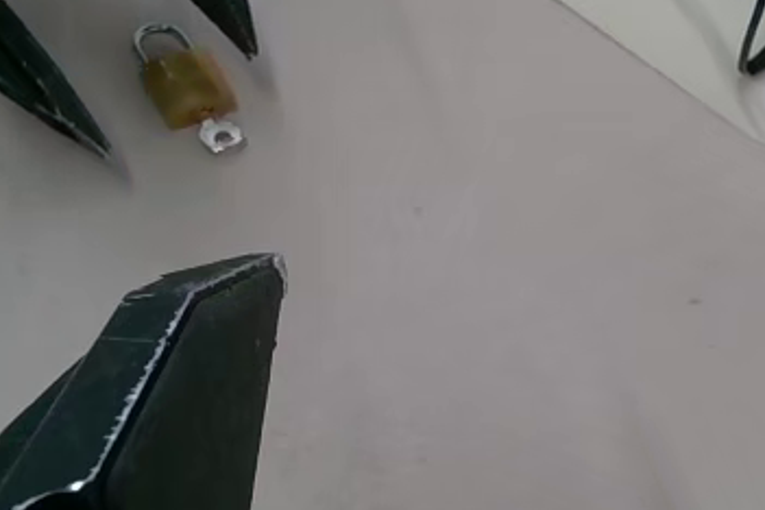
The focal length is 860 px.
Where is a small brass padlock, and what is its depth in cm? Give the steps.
Position in the image: (188, 90)
Edges: (155, 104), (221, 71)
Size in pixels = √((221 − 155)² + (104 − 71)²) = 74 px
Actual size ≈ 2.4 cm
Distance from the camera = focal length × actual size ÷ size in pixels = 860 × 2.4 ÷ 74 = 27.9 cm
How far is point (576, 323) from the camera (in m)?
0.277
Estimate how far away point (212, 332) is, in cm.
7.8
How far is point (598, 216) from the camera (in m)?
0.303
